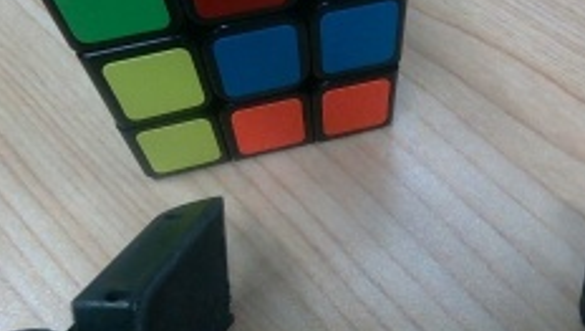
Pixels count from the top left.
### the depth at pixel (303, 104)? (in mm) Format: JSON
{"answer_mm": 112}

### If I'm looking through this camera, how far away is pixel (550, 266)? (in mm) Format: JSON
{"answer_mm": 102}

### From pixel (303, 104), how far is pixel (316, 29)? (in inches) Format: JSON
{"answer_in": 0.7}

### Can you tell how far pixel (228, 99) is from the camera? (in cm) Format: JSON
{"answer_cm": 10.7}

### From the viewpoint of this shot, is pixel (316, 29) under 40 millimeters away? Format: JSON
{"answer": false}

